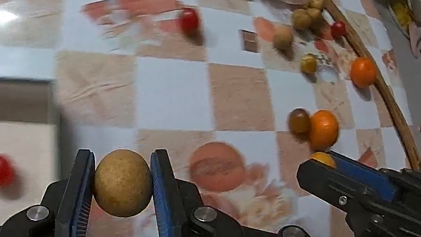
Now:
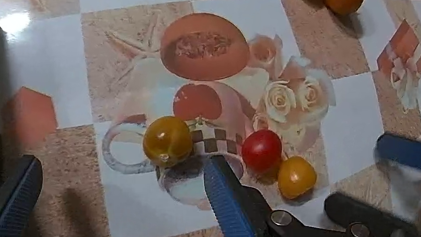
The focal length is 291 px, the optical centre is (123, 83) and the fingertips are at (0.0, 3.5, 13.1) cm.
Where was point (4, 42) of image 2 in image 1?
[74, 139]
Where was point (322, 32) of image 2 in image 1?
[300, 162]
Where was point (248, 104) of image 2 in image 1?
[237, 210]
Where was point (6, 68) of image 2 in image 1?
[75, 160]
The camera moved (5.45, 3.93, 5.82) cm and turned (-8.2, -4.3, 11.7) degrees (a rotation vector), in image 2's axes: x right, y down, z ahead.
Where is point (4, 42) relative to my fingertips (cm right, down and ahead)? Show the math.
Same point in image 1: (74, 139)
Lens distortion: too large to triangulate
Depth ≈ 15.9 cm
Right of the camera ≈ -6.9 cm
Down from the camera ≈ -2.4 cm
Offset = (right, down, depth) - fingertips = (-6.9, -2.4, 15.9) - (0.0, 3.5, 13.1) = (-6.9, -5.9, 2.8) cm
Between the fingers? no
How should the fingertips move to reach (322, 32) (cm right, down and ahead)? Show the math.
Same point in image 1: (300, 162)
Lens distortion: too large to triangulate
Depth ≈ 16.4 cm
Right of the camera ≈ 13.8 cm
Down from the camera ≈ -3.5 cm
Offset = (right, down, depth) - fingertips = (13.8, -3.5, 16.4) - (0.0, 3.5, 13.1) = (13.8, -7.0, 3.3) cm
Between the fingers? no
